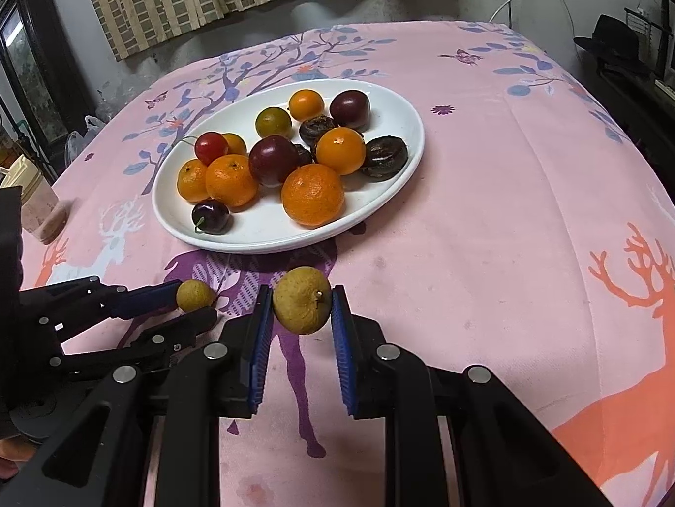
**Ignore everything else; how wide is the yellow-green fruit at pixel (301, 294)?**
around 2.2 centimeters

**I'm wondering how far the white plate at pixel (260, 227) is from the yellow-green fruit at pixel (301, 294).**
around 13.1 centimeters

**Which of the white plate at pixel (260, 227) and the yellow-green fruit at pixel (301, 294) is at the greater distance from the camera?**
the white plate

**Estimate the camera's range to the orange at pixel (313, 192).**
around 19.8 centimeters

